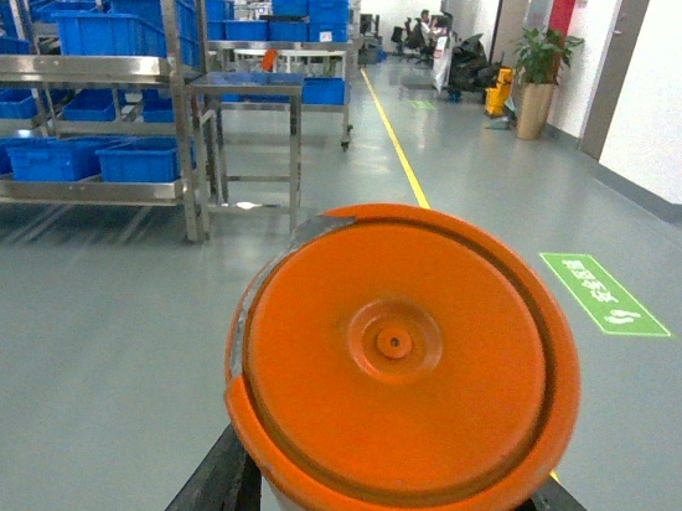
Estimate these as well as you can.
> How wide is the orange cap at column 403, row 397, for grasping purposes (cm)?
Around 4.5 cm across.
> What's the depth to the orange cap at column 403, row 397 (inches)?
Close to 2.6 in.
